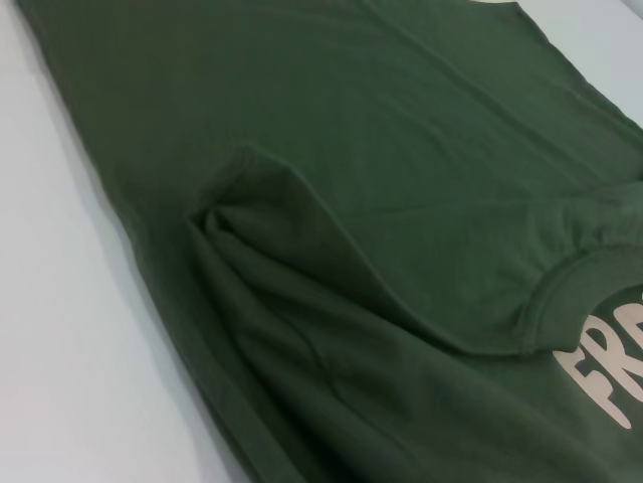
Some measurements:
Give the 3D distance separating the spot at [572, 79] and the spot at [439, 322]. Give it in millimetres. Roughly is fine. 376 mm
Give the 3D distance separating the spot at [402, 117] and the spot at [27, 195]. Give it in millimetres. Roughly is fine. 235 mm
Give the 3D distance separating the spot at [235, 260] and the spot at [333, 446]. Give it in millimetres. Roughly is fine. 80 mm
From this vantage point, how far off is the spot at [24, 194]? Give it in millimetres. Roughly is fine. 239 mm
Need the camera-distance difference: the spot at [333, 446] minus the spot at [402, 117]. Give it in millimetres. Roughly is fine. -180 mm
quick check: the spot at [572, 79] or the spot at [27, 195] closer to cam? the spot at [27, 195]
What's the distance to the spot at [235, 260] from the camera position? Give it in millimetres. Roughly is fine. 243 mm
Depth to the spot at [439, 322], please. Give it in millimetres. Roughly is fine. 273 mm
